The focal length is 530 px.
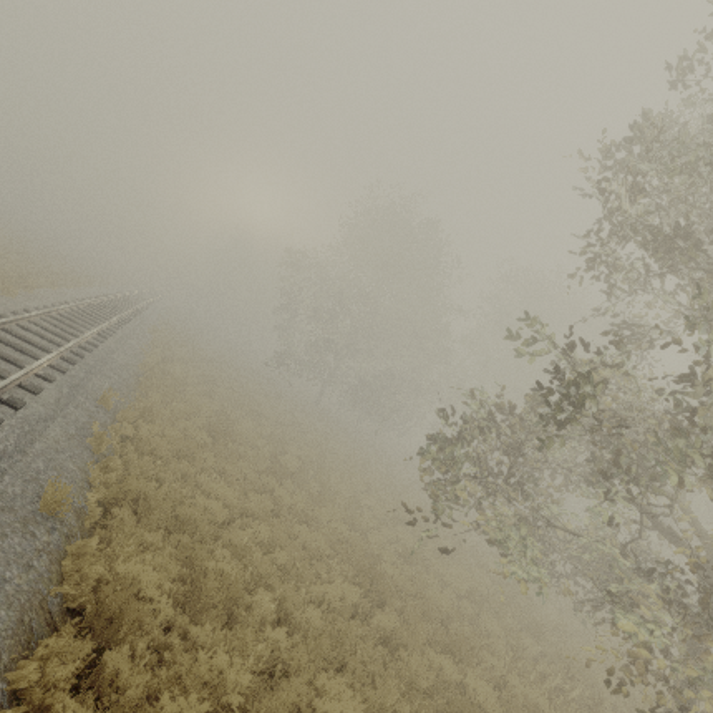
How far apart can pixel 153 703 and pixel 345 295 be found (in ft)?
113

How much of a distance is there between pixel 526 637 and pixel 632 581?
509 cm

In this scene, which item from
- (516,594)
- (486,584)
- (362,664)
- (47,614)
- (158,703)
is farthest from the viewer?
(516,594)

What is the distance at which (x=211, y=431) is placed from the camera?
16.5 meters

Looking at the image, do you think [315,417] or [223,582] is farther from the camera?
[315,417]

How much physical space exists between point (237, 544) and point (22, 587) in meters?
4.69

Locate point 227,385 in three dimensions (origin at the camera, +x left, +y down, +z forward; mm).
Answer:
(6488, 1393, 26288)

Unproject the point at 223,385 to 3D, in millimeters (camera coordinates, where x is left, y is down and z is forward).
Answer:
(6660, 1378, 25976)

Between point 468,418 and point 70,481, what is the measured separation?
861cm

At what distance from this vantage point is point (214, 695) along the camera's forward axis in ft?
18.8

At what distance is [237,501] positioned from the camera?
11811 millimetres

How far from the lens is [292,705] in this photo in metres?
6.59

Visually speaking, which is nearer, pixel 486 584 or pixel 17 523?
pixel 17 523

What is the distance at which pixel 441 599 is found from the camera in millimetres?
13270

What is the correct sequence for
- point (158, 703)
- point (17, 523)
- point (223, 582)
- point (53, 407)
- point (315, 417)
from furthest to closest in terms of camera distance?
point (315, 417), point (53, 407), point (223, 582), point (17, 523), point (158, 703)

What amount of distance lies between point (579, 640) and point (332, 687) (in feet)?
47.5

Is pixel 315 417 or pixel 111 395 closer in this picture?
pixel 111 395

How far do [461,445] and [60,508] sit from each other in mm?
8076

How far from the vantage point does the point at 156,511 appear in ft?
29.7

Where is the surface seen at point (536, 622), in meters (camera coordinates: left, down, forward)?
(-4.82, 7.18, 15.52)
